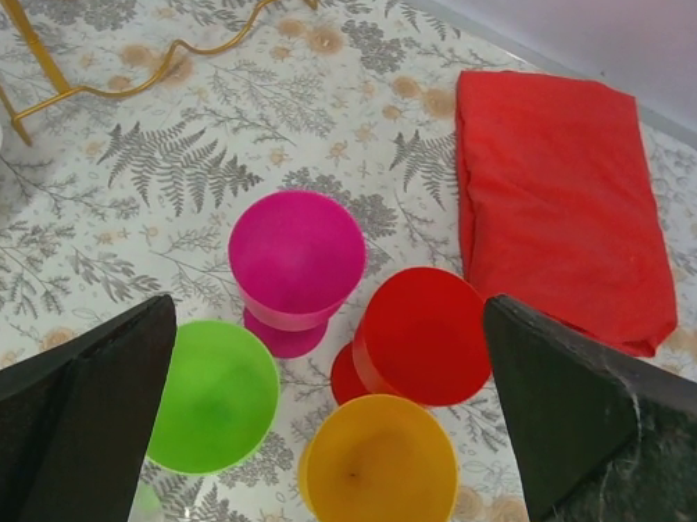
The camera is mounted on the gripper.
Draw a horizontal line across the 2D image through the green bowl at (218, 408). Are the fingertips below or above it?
above
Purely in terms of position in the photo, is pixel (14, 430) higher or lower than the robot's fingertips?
lower
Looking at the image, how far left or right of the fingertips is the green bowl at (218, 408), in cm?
left by 7.1 centimeters
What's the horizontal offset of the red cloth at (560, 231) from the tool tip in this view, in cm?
right by 21.3 centimeters
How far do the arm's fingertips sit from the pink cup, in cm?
25.4 centimeters
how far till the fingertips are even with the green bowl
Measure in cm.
5.5 centimeters
